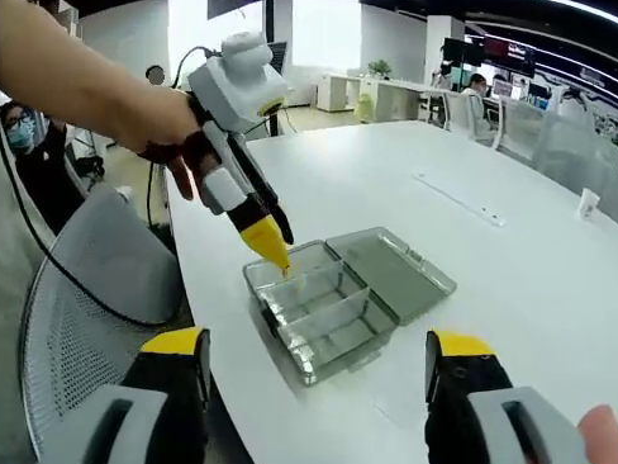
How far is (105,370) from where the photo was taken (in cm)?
15.8

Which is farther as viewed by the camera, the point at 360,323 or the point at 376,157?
the point at 376,157

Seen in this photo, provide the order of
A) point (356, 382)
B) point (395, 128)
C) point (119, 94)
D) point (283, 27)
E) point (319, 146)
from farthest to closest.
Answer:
1. point (283, 27)
2. point (395, 128)
3. point (319, 146)
4. point (356, 382)
5. point (119, 94)

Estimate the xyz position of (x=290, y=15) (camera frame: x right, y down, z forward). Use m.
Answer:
(-0.321, -3.742, 3.515)

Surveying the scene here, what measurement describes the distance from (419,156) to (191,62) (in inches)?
155.27

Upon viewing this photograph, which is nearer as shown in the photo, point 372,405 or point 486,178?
point 372,405

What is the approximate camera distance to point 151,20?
2591 mm

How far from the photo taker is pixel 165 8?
2561mm

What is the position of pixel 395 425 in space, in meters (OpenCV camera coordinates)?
(0.084, 0.191, 0.200)

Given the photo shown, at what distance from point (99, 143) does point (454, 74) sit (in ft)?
18.572

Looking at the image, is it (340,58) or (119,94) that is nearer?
(119,94)

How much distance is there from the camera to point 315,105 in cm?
465.6

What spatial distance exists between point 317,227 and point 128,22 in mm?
4685

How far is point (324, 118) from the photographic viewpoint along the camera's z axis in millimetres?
4072

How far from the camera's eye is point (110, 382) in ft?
0.504

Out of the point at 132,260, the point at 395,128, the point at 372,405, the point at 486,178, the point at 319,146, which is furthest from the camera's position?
the point at 395,128

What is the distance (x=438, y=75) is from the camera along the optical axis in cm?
351.0

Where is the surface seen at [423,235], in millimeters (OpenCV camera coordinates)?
(204, 8, 446)

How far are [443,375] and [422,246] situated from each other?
37.6cm

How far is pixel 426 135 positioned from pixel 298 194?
75.6 centimetres

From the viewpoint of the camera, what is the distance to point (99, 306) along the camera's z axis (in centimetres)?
20.0

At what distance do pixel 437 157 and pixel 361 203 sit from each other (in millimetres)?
437

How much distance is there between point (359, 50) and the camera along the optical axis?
4.339 metres
